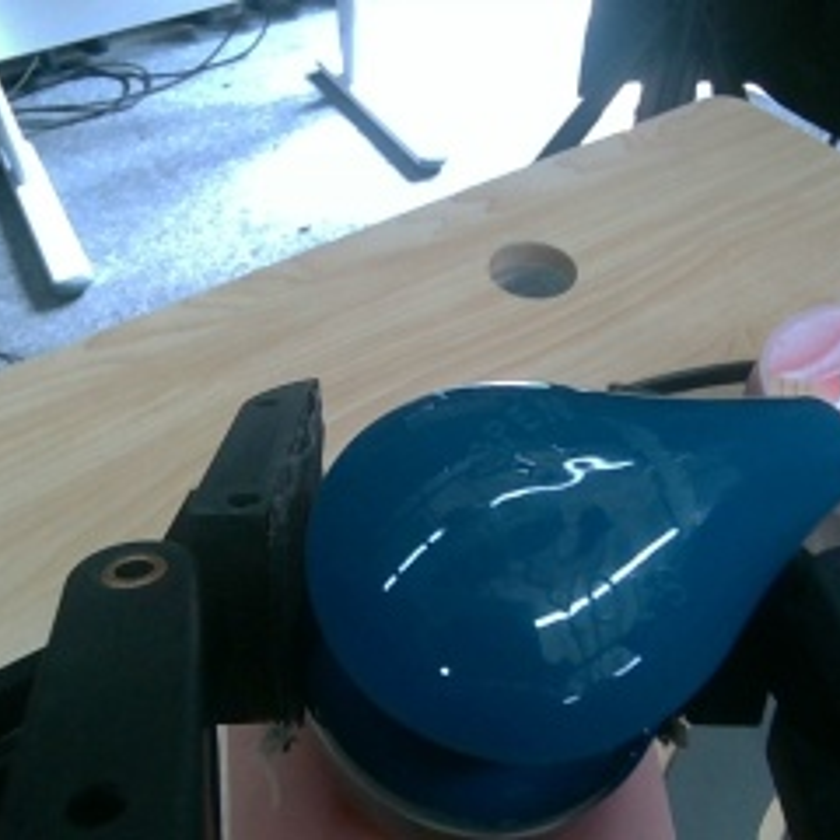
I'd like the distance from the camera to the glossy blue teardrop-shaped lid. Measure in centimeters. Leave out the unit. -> 7.4
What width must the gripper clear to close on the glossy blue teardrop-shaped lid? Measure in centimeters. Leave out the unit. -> 4.7
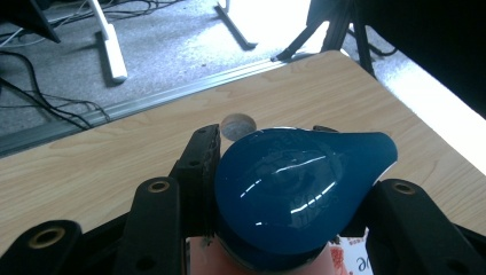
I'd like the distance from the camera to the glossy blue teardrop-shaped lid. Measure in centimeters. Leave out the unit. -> 7.4
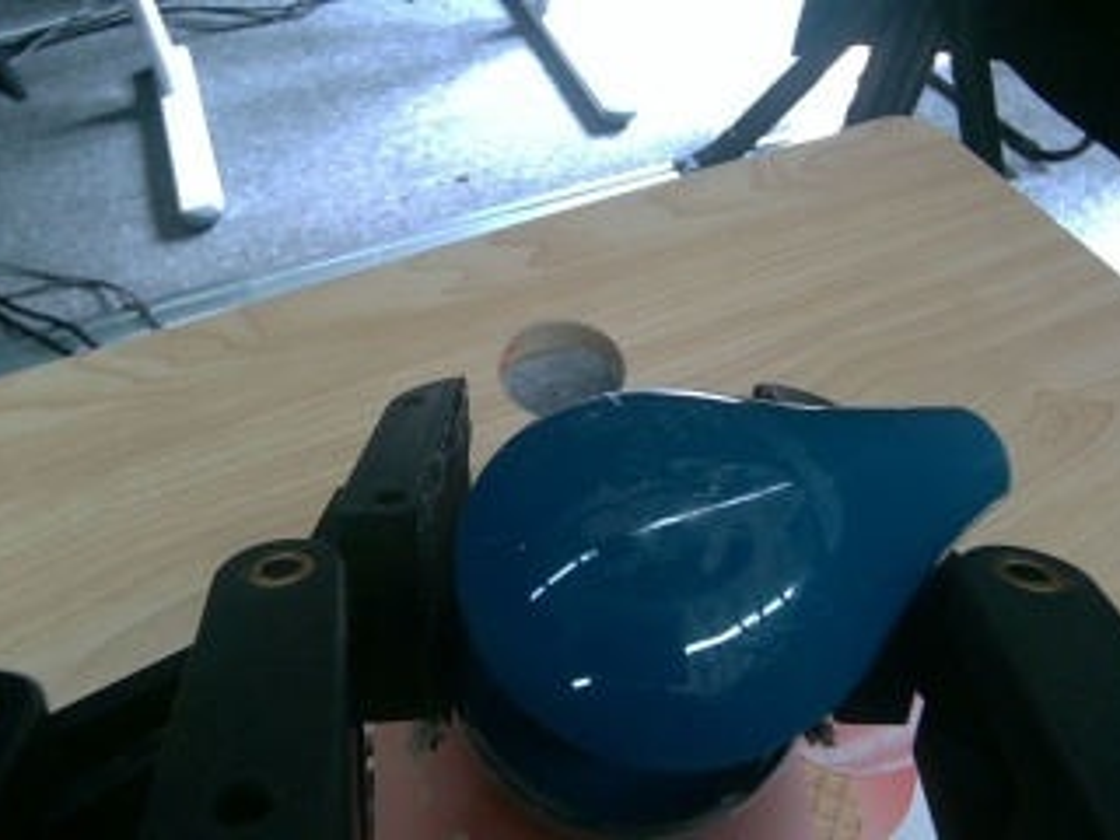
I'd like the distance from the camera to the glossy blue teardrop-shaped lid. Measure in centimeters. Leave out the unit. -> 7.4
